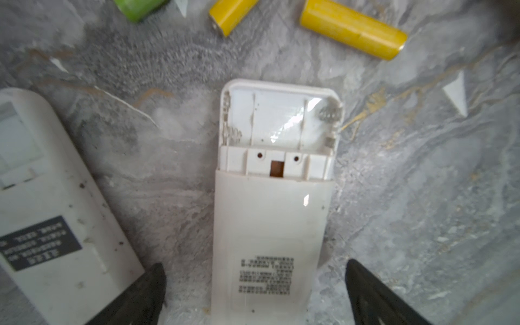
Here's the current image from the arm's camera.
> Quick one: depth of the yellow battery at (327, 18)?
around 0.071 m
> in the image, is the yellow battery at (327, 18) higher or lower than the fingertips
higher
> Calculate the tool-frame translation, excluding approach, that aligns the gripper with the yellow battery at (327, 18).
0.030 m right, then 0.104 m up
